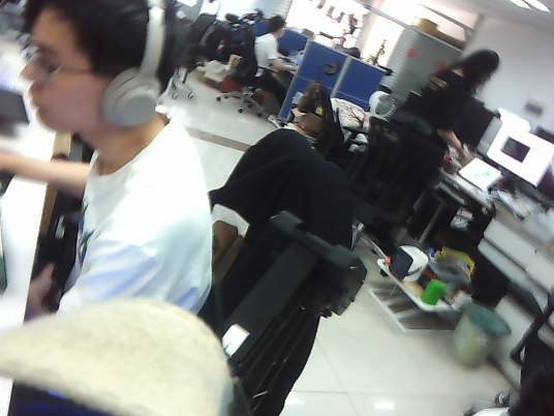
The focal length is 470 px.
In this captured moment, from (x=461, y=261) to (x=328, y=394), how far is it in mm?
1329

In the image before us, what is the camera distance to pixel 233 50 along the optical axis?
250.12 inches

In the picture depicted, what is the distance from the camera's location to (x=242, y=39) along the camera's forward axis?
6250 mm

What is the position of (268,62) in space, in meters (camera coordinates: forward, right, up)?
(6.210, -0.117, 1.934)

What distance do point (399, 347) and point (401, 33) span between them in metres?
5.290

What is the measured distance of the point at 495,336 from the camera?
2.681 m

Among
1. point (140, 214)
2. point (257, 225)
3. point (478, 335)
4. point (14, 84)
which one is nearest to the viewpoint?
point (140, 214)

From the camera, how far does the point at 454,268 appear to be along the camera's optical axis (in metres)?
2.893

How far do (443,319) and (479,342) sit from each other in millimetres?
483

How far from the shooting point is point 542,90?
6364 mm

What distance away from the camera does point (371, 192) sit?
11.953ft

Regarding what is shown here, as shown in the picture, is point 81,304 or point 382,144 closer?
point 81,304

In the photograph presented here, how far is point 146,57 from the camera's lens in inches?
28.33

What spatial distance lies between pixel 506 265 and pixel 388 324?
914mm

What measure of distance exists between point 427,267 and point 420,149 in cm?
95.5

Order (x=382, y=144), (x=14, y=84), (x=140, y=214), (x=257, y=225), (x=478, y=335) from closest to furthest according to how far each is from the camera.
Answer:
(x=140, y=214) < (x=257, y=225) < (x=14, y=84) < (x=478, y=335) < (x=382, y=144)

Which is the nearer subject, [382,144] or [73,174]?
[73,174]

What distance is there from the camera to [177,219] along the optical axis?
2.627 ft

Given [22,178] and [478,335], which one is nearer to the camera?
[22,178]

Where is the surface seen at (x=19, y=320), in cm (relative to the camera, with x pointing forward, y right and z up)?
(74.3, -41.0, -17.8)

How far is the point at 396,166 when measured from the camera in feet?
11.513

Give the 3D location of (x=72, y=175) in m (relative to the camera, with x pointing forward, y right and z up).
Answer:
(1.149, -0.504, 0.081)

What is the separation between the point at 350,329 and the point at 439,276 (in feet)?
2.086
